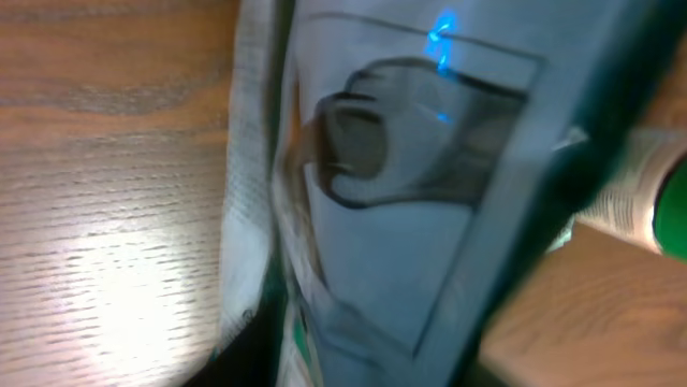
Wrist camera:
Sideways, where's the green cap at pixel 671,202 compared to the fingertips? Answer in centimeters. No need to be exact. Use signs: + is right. 16
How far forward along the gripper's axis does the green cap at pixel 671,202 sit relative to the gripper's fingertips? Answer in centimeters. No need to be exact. 8
